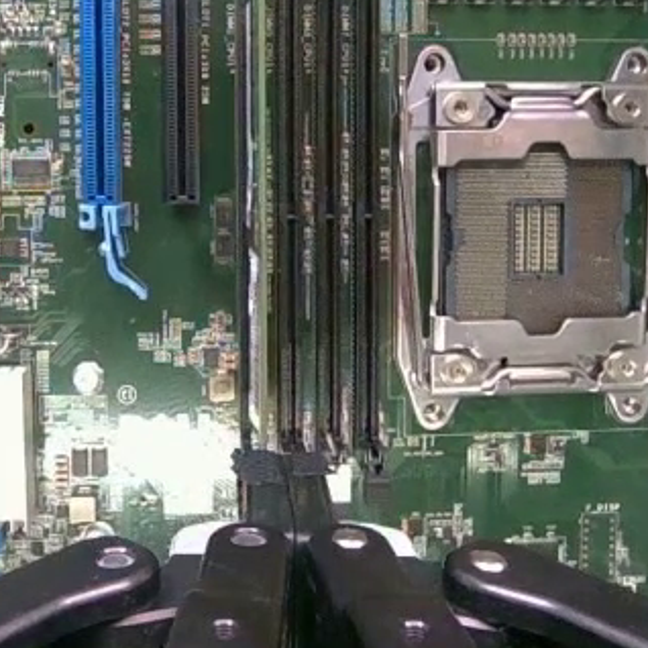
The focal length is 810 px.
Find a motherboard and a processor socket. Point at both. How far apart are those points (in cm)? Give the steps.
Motherboard: at (166, 100), depth ≈ 21.2 cm
Processor socket: at (543, 280), depth ≈ 21.9 cm
Difference in the image plane ≈ 11.3 cm
Depth difference = 21.9 − 21.2 = 0.7 cm
Distance = √(difference in the image plane² + depth difference²) = √(11.3² + 0.7²) = 11.3 cm
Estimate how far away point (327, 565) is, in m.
0.10
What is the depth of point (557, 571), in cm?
9.7
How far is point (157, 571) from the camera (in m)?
0.10
